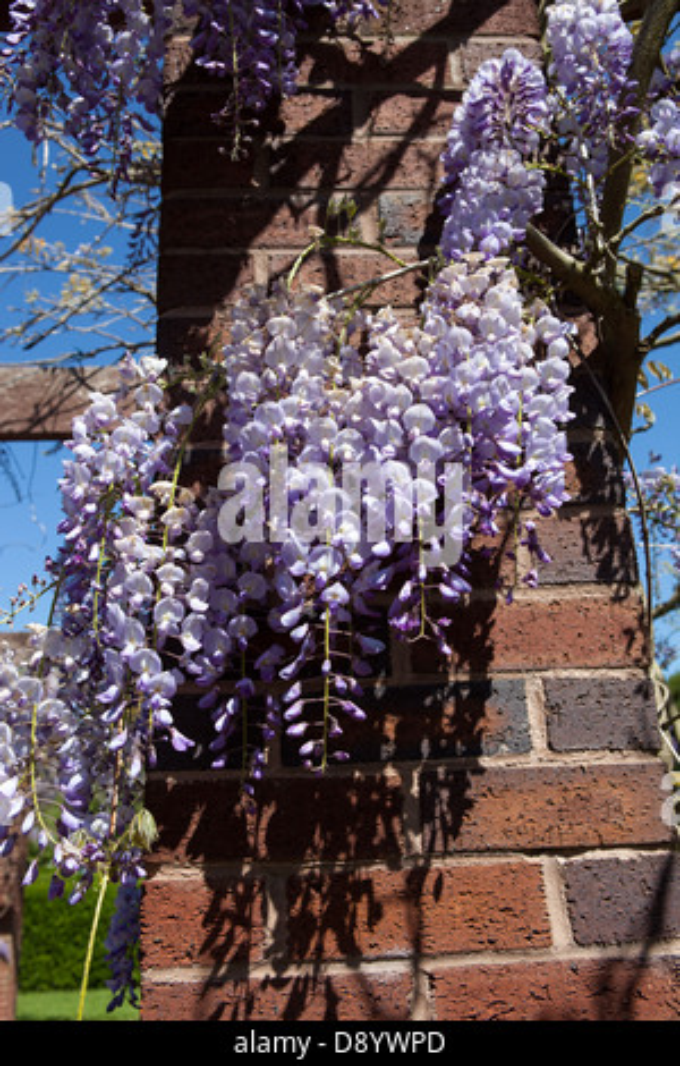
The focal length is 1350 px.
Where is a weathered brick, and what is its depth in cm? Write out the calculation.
Location: (284, 999)
Edges: (143, 1001), (411, 994)
Apparent size = sqrt((411 - 143)^2 + (1001 - 994)^2) = 268 px
Physical size ≈ 20.4 cm
Distance = focal length * physical size / apparent size = 1350 * 20.4 / 268 = 102.8 cm
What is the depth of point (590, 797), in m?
1.07
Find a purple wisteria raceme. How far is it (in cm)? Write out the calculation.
Location: (495, 157)
Edges: (477, 250), (517, 51)
Apparent size = sqrt((517 - 477)^2 + (250 - 51)^2) = 203 px
Physical size ≈ 17.4 cm
Distance = focal length * physical size / apparent size = 1350 * 17.4 / 203 = 115.7 cm
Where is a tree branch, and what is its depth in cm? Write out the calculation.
Location: (567, 271)
Edges: (527, 230), (608, 307)
Apparent size = sqrt((608 - 527)^2 + (307 - 230)^2) = 112 px
Physical size ≈ 9.9 cm
Distance = focal length * physical size / apparent size = 1350 * 9.9 / 112 = 119.3 cm
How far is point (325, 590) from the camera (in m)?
0.98
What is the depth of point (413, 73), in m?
1.25
